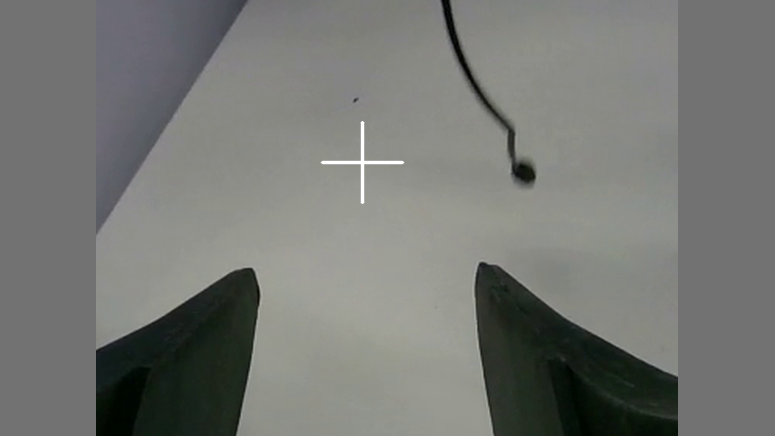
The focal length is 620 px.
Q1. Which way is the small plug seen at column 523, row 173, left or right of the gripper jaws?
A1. right

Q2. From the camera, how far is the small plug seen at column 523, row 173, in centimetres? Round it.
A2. roughly 32 centimeters

